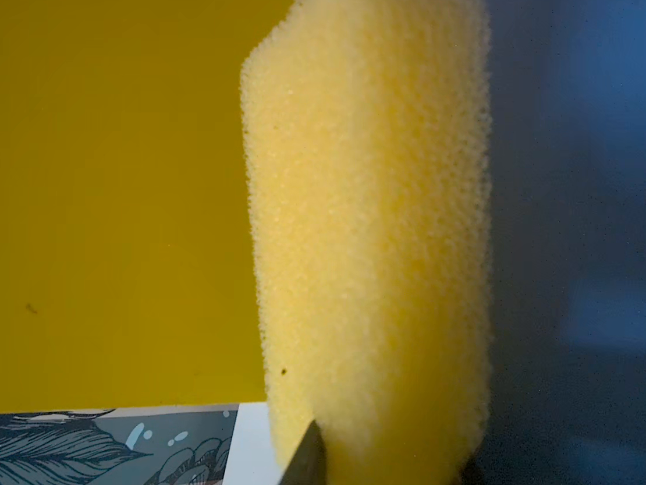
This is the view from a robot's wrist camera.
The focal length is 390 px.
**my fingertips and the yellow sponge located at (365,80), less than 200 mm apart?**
Yes

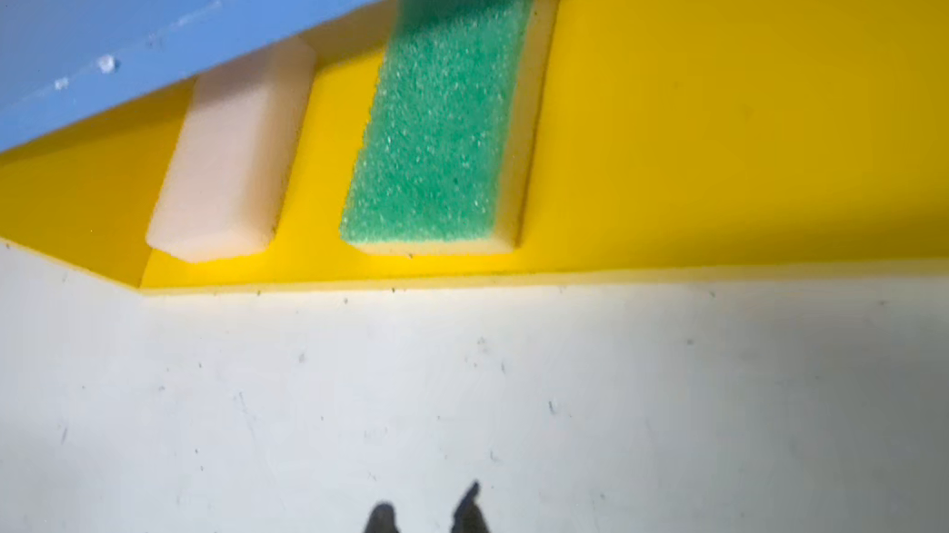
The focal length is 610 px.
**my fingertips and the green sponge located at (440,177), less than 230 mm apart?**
Yes

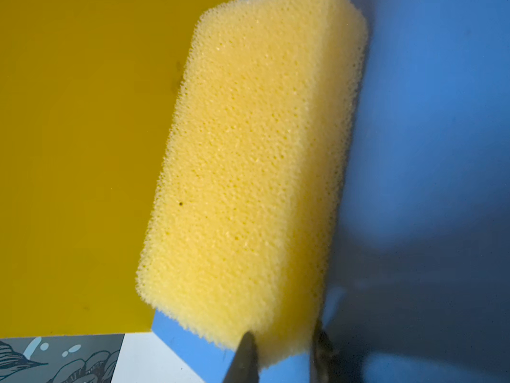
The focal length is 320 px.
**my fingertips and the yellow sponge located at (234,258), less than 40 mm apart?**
Yes

